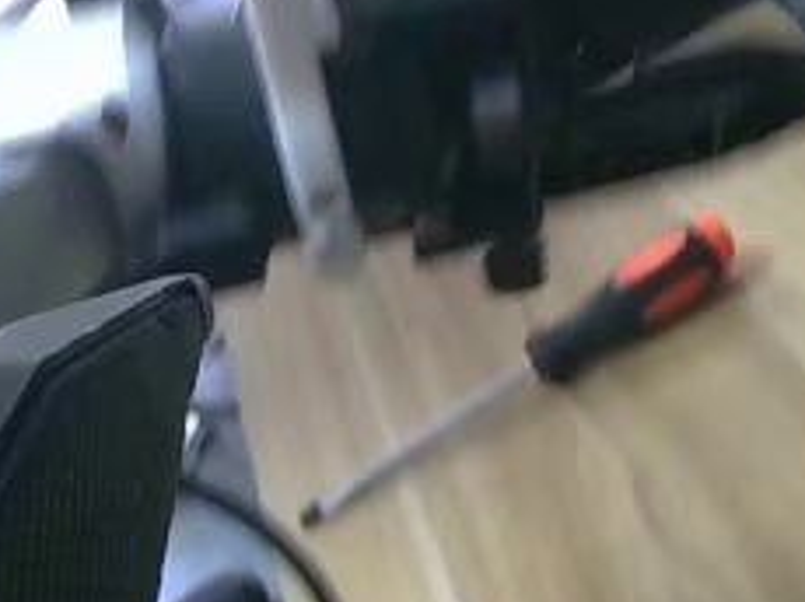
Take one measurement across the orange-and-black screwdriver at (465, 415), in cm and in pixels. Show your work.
Physical span ≈ 17.8 cm
Endpoints: (303, 524), (731, 238)
Span in the image = √((731 - 303)² + (524 - 238)²) = 515 px
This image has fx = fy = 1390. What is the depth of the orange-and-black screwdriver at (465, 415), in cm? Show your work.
Distance from the camera = focal length × physical span / span in the image = 1390 × 17.8 / 515 = 48.0 cm
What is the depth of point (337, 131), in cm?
24.6
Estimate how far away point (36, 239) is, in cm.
24.2
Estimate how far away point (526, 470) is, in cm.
46.0
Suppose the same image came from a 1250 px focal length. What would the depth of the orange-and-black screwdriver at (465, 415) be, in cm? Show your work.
Distance from the camera = focal length × physical span / span in the image = 1250 × 17.8 / 515 = 43.2 cm
